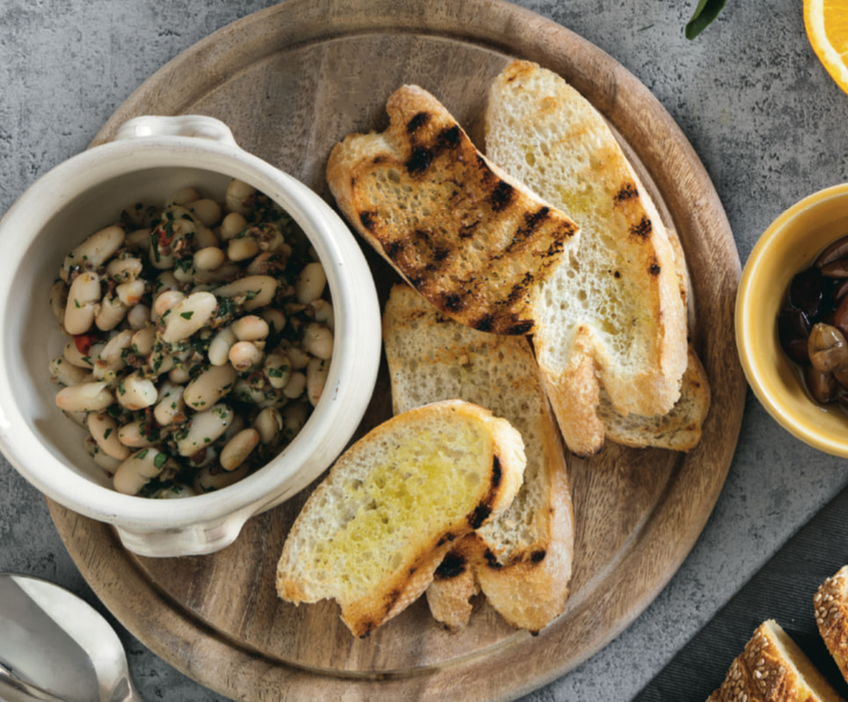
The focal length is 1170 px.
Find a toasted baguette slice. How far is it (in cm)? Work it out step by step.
Position in the image: (611, 259)
Opposite edges: (537, 66), (635, 412)
Apparent span = √((635 - 537)² + (412 - 66)²) = 360 px
Real span ≈ 14.2 cm
Distance from the camera = focal length × real span / apparent span = 1170 × 14.2 / 360 = 46.1 cm
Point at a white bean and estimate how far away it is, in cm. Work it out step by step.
Position in the image: (93, 251)
Opposite edges: (61, 274), (123, 230)
Apparent span = √((123 - 61)² + (274 - 230)²) = 76 px
Real span ≈ 2.8 cm
Distance from the camera = focal length × real span / apparent span = 1170 × 2.8 / 76 = 43.1 cm
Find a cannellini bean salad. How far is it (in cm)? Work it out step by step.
Position in the image: (193, 341)
Opposite edges: (137, 494), (248, 186)
Apparent span = √((248 - 137)² + (494 - 186)²) = 327 px
Real span ≈ 12.2 cm
Distance from the camera = focal length × real span / apparent span = 1170 × 12.2 / 327 = 43.7 cm
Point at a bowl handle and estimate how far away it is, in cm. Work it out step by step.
Position in the image: (183, 537)
Opposite edges: (123, 544), (241, 528)
Apparent span = √((241 - 123)² + (544 - 528)²) = 119 px
Real span ≈ 4.4 cm
Distance from the camera = focal length × real span / apparent span = 1170 × 4.4 / 119 = 43.3 cm
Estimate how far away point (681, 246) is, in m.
0.478
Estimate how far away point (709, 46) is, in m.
0.495
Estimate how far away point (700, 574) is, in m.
0.491
